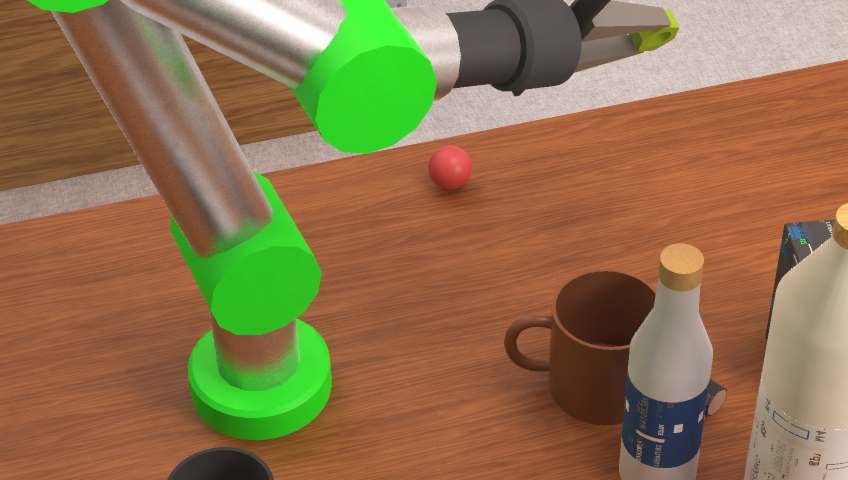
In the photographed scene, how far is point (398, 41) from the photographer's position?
1.13 metres

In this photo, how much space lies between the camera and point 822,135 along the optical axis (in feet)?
5.38

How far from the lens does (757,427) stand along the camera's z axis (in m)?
1.24

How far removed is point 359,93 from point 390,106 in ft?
0.09

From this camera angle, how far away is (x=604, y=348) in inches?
52.28

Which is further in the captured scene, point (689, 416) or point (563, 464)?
point (563, 464)

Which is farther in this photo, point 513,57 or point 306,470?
point 306,470

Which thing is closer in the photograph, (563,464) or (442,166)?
(563,464)

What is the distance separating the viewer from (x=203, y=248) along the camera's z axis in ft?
4.14

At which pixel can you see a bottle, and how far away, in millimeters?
(668,376), 1236 millimeters

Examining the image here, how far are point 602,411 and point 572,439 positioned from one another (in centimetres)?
3.3

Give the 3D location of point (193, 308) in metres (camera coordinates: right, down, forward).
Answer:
(-0.198, 0.059, 1.491)

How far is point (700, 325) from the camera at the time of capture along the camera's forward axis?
1.23m

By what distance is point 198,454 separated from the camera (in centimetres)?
123.9

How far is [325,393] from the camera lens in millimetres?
1398

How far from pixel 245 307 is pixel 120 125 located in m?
0.18

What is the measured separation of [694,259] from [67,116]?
1.78 m

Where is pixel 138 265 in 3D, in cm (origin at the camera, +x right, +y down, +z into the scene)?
(-25.1, 2.2, 153.1)
